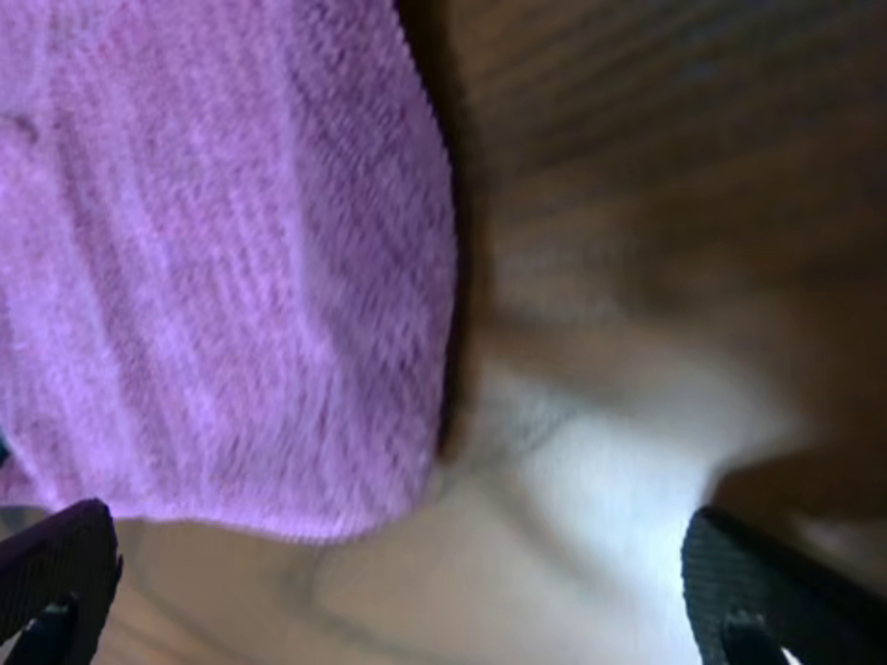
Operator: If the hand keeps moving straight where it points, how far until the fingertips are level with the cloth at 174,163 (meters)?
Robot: About 0.089 meters
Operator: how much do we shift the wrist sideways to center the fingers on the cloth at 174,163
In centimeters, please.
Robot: Left by 5.8 centimeters
